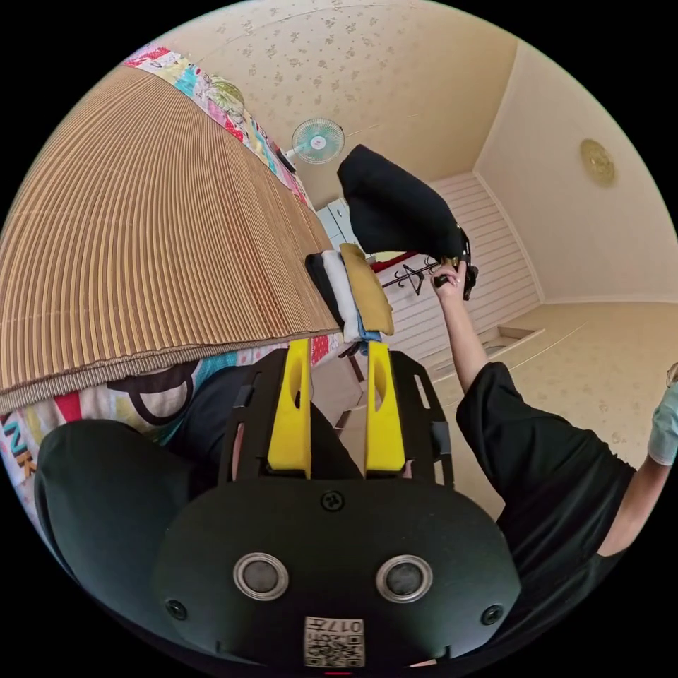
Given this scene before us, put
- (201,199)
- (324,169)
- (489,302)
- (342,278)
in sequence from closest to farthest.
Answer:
(201,199), (342,278), (324,169), (489,302)

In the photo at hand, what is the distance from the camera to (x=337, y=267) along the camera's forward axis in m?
0.78

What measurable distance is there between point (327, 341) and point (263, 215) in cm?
47.5

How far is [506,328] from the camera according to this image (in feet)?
8.09

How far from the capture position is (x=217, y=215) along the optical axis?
32.2 cm

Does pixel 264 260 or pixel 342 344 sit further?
pixel 342 344

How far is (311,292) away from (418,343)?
115.94 inches

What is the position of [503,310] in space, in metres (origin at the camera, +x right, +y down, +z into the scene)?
(2.757, -0.621, 2.723)

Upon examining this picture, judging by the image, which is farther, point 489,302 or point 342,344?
point 489,302

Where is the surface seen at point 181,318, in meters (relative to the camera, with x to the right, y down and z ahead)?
(-0.224, -0.038, 0.219)

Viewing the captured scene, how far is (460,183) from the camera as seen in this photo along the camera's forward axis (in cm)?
244.8

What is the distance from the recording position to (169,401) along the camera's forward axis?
20.4 cm

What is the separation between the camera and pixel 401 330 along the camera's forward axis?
3.29 metres

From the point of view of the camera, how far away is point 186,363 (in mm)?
229

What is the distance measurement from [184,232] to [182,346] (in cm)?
19.7

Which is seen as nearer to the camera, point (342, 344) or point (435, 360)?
point (342, 344)

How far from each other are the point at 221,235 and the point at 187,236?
3.75 inches

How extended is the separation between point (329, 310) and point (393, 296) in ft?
8.71

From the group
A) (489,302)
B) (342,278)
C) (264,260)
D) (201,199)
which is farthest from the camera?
(489,302)

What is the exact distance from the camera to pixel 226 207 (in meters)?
0.35

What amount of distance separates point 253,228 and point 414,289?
286.6 centimetres

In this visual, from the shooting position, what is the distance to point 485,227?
2.53m

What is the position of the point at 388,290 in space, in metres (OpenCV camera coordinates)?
(0.759, -0.926, 3.162)
